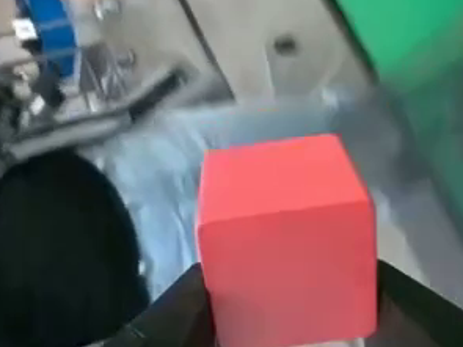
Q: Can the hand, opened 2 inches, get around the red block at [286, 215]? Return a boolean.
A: true
